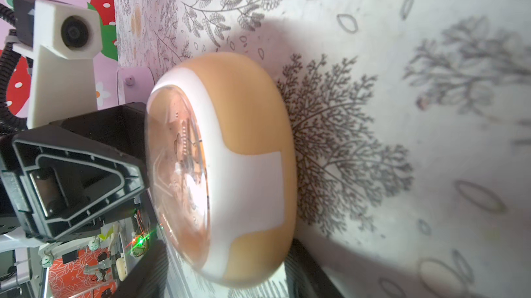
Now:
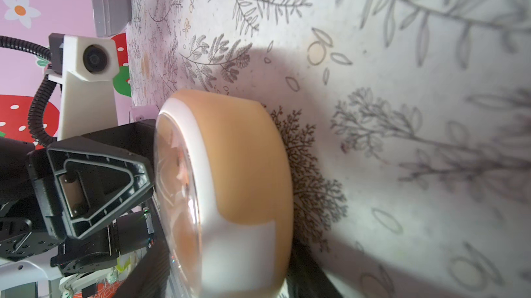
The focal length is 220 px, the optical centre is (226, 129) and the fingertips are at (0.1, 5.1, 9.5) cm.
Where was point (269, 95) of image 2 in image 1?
[307, 42]
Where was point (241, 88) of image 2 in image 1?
[266, 37]
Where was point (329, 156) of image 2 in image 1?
[395, 115]
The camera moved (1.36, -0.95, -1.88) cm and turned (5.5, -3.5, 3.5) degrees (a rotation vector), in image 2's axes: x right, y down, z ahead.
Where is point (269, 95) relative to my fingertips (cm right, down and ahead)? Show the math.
Same point in image 1: (307, 42)
Lens distortion: small
With the camera's turn undone = (307, 42) rotated by (-5.5, 3.5, -3.5) degrees = (315, 59)
Disparity in x = 315 - 269 = 46 px
Pixels from centre = 315 - 226 = 89 px
Depth = (focal length * move right - pixels from centre * move ahead) / disparity = (220 * 1.36 - 89 * (-1.88)) / 46 = (299.2 - (-167.32)) / 46 = 466.52 / 46 = 10.1 cm
Right of the camera: about 2.0 cm
Down from the camera: about -1.4 cm
Offset = (right, down, depth) - fingertips = (2.0, -1.4, 10.1) - (0.1, 5.1, 9.5) = (1.9, -6.5, 0.6) cm
Between the fingers? no
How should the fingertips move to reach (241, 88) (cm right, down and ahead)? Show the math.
Same point in image 1: (266, 37)
Lens distortion: small
With the camera's turn undone = (266, 37) rotated by (-5.5, 3.5, -3.5) degrees = (273, 57)
Disparity in x = 273 - 241 = 32 px
Pixels from centre = 273 - 226 = 47 px
Depth = (focal length * move right - pixels from centre * move ahead) / disparity = (220 * 1.36 - 47 * (-1.88)) / 32 = (299.2 - (-88.36)) / 32 = 387.56 / 32 = 12.1 cm
Right of the camera: about 0.9 cm
Down from the camera: about -2.1 cm
Offset = (right, down, depth) - fingertips = (0.9, -2.1, 12.1) - (0.1, 5.1, 9.5) = (0.8, -7.2, 2.6) cm
Between the fingers? no
